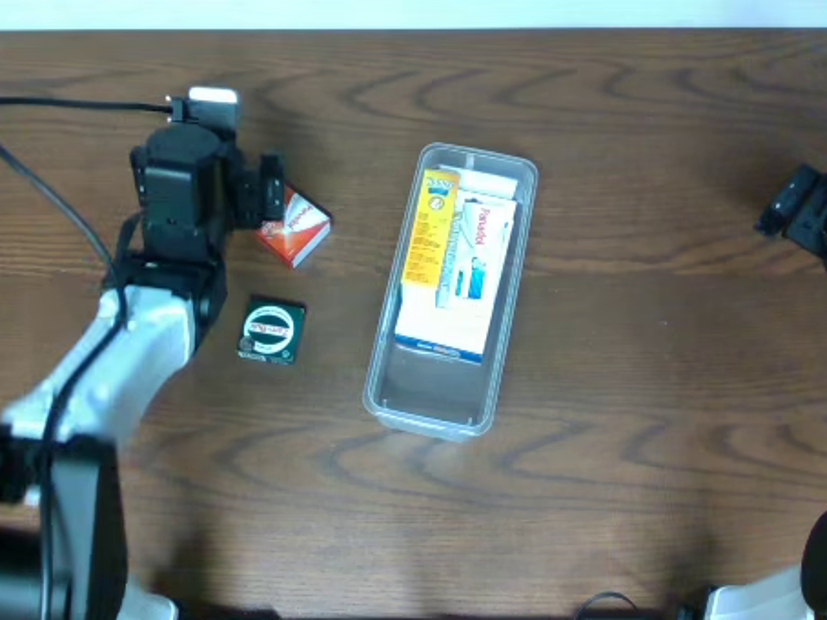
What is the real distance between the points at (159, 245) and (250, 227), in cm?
14.8
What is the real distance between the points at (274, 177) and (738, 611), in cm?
54.3
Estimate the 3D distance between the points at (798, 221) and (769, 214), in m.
0.033
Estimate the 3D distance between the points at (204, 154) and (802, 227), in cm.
50.0
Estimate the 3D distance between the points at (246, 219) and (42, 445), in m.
0.374
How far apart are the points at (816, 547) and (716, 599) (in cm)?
20.0
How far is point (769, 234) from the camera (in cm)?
73.5
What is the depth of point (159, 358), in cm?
57.8
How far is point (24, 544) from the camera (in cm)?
46.6
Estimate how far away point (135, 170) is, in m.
0.781
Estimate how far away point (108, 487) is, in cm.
45.6
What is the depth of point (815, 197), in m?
0.704
